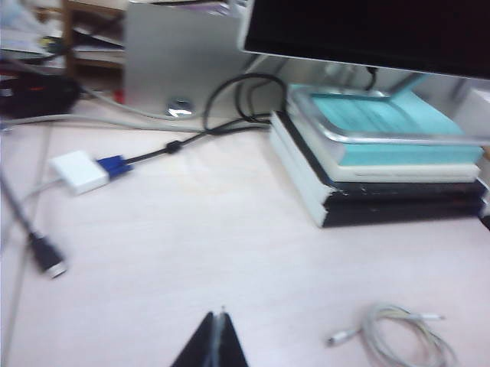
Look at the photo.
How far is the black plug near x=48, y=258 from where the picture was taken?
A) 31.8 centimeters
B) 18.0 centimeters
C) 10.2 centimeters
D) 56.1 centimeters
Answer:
A
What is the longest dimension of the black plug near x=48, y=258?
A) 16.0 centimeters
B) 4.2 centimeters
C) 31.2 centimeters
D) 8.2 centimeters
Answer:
B
